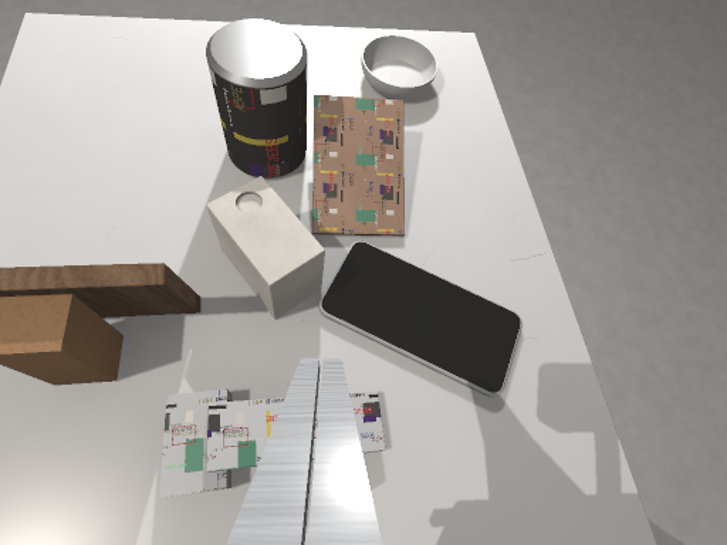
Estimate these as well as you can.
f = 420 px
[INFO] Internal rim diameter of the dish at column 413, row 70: 8.0 centimeters
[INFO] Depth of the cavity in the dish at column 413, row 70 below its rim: 2.3 centimeters
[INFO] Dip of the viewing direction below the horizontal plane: 63 deg
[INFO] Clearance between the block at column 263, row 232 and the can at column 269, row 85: 4.7 centimeters
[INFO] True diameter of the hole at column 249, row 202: 1.9 centimeters
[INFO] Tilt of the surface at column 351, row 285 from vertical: 90 deg
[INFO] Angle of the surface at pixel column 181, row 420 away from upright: 90 deg
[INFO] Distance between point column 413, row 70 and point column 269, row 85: 24.2 centimeters
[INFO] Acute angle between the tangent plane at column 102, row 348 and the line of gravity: 0 deg
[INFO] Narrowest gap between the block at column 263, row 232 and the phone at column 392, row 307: 0.4 centimeters
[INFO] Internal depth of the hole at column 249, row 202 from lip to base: 0.4 centimeters
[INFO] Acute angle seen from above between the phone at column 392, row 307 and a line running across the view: 25 deg
